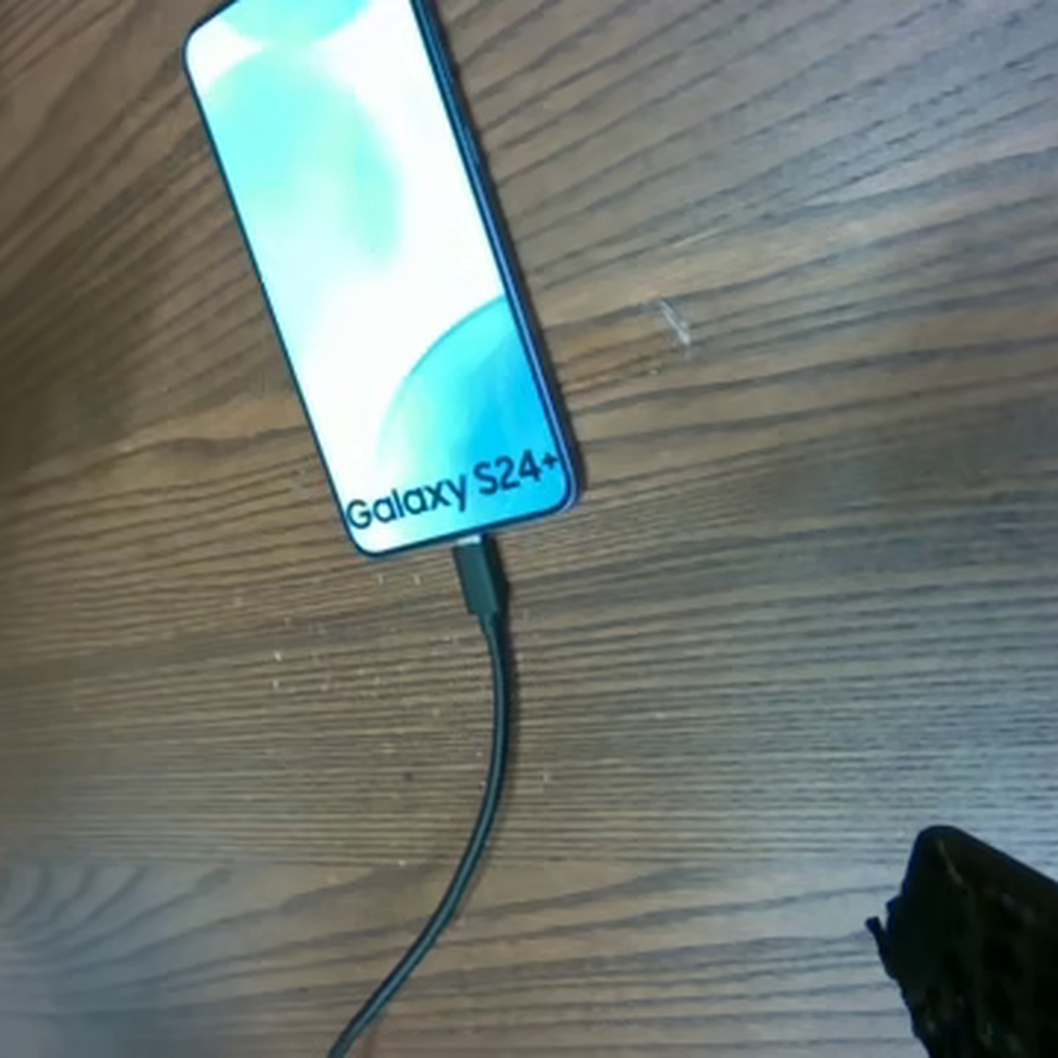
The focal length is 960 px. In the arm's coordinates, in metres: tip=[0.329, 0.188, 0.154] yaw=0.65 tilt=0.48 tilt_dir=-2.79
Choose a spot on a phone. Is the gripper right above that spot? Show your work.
Phone: pixel (321, 77)
Where the gripper would land: (744, 496)
Error right in the image ≈ -0.114 m
Error up in the image ≈ 0.101 m
Image right, in the arm's axes = (cos(yaw), sin(yaw)) = (cos(0.65), sin(0.65)) = (0.796, 0.605)
Image up, in the arm's axes = (-sin(yaw), cos(yaw)) = (-0.605, 0.796)
Move = error right * image right + error up * image up = -0.114 * (0.796, 0.605) + 0.101 * (-0.605, 0.796) = (-0.152, 0.011) m
Goal = tip + move = (0.329, 0.188) + (-0.152, 0.011) = (0.177, 0.199) m
Length of the move = sqrt((-0.152)^2 + 0.011^2) = 0.152 m
Lined up (within 0.02 m)? 0.152 >= 0.02, so no
